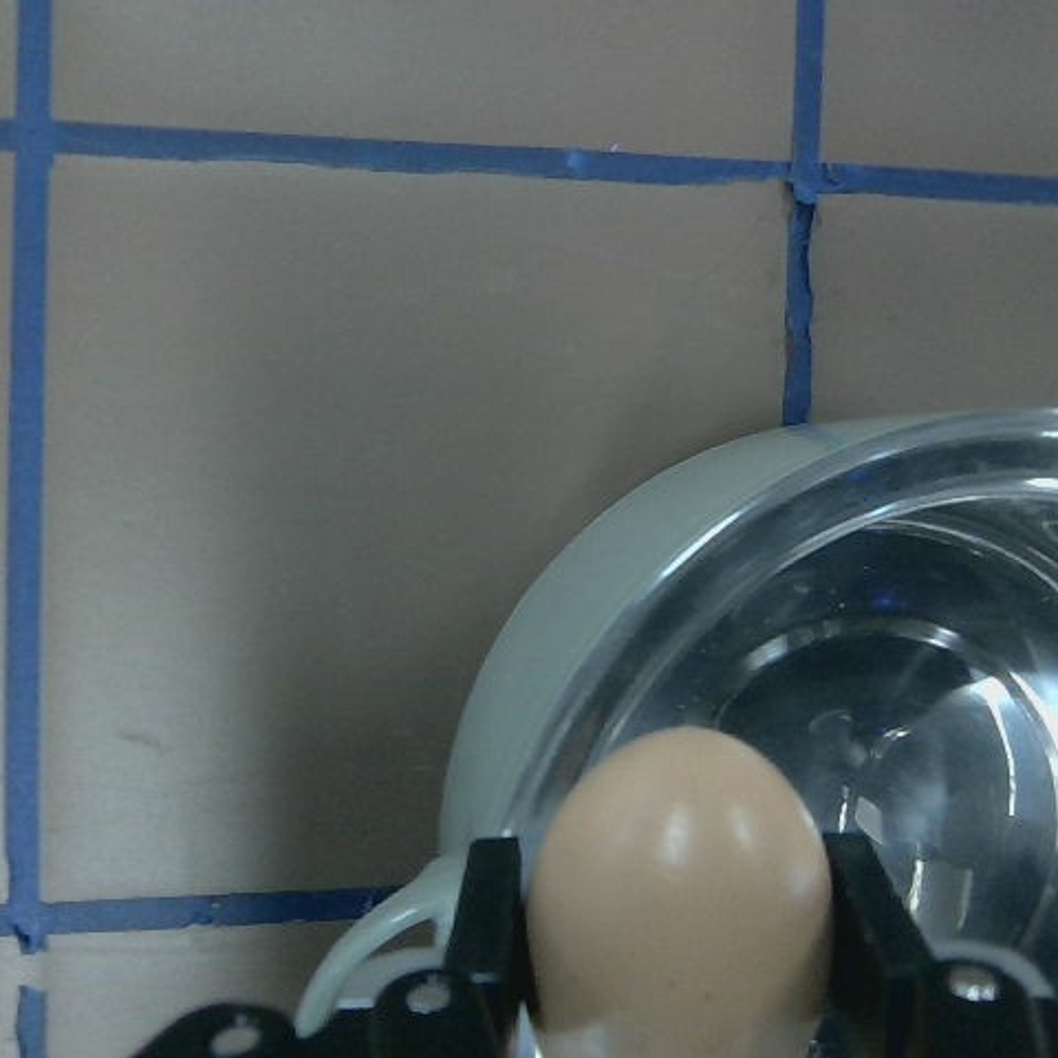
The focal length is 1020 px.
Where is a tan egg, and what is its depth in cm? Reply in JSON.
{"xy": [682, 880], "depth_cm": 13.2}
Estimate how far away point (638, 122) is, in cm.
29.9
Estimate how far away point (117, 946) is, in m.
0.29
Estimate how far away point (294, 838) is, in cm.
29.2
